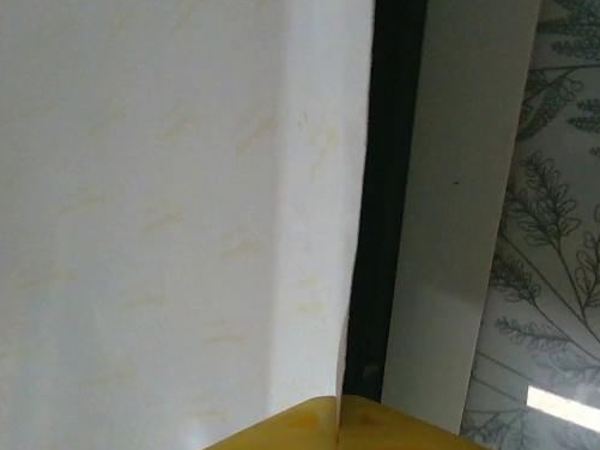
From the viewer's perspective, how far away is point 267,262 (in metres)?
0.17

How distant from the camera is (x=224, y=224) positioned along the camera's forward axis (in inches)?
6.99

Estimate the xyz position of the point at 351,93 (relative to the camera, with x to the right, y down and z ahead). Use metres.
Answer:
(0.015, -0.038, 0.135)

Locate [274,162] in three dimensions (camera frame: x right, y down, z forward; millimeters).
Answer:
(-8, -21, 160)

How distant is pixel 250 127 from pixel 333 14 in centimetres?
4.8

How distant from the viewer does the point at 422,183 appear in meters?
0.12

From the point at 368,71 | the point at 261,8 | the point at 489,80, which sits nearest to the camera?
the point at 489,80

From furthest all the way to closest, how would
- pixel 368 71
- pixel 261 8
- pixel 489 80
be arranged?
pixel 261 8 > pixel 368 71 > pixel 489 80

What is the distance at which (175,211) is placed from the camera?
7.64 inches

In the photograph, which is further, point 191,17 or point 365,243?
point 191,17

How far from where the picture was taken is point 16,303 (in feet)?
0.81

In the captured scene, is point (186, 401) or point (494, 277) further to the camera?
point (186, 401)

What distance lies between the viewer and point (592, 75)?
0.298 feet

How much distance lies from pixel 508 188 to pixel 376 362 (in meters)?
0.06

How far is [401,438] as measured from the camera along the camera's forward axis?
71 millimetres

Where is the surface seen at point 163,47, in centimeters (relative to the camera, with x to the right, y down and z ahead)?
(-5.4, -7.1, 19.2)

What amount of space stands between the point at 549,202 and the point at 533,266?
0.01 meters

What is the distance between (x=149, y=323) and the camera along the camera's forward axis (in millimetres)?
204

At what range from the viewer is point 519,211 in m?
0.11

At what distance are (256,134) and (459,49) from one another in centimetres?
7.6

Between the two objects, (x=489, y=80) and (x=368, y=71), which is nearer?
(x=489, y=80)

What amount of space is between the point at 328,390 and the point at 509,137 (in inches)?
3.87
